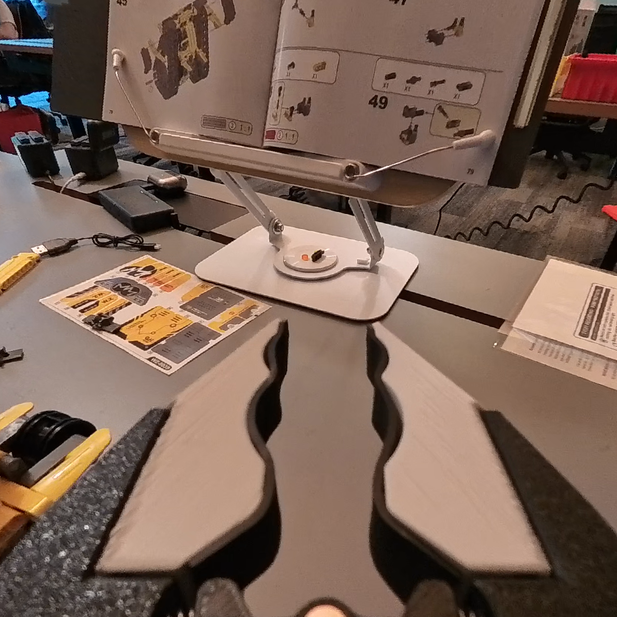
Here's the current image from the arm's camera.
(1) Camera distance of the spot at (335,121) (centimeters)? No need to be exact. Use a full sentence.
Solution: Along the camera's viewing axis, the spot at (335,121) is 31 cm out.
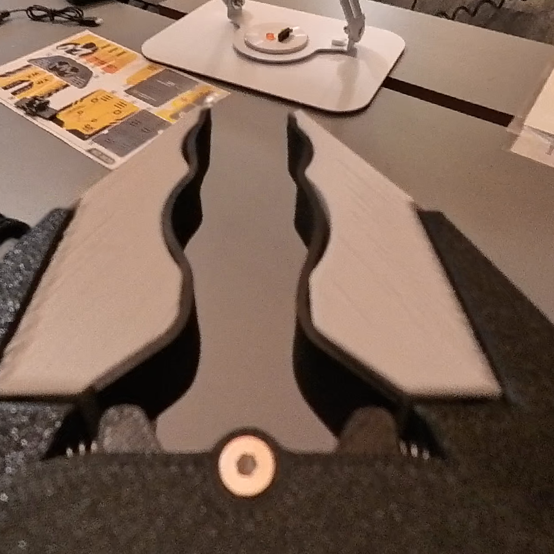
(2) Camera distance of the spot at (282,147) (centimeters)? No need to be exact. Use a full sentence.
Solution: Along the camera's viewing axis, the spot at (282,147) is 34 cm out.
